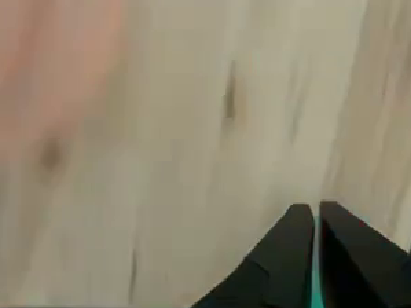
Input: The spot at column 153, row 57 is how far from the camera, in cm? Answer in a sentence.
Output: The distance from the camera to the spot at column 153, row 57 is 30.0 centimeters.
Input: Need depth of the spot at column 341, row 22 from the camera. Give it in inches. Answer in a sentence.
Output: The spot at column 341, row 22 lies at roughly 13.3 inches from the camera.
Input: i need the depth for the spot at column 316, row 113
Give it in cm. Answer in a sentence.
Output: Looking through the camera, the spot at column 316, row 113 is about 34.2 centimeters away.
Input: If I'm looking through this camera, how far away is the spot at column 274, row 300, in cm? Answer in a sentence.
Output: The depth of the spot at column 274, row 300 is 6.0 centimeters.
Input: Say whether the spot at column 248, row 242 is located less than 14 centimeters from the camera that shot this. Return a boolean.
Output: False
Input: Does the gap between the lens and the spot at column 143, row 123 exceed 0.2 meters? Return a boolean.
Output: True
